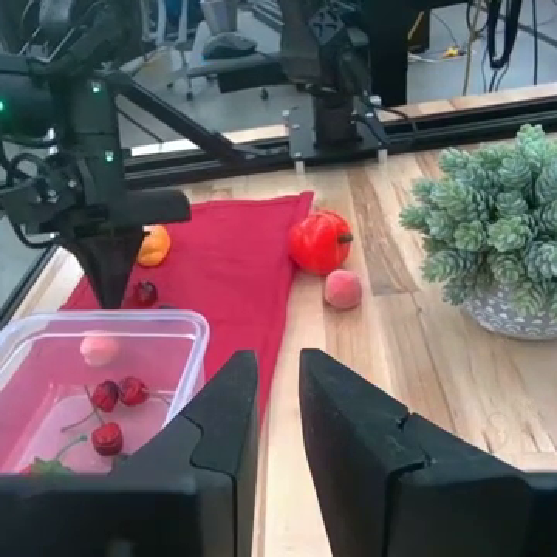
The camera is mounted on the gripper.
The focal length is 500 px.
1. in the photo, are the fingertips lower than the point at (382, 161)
Yes
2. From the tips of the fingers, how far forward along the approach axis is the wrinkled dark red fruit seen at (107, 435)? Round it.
19 centimetres
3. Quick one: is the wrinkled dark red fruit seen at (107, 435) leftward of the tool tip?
Yes
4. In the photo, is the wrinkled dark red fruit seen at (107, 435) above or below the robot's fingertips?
Below
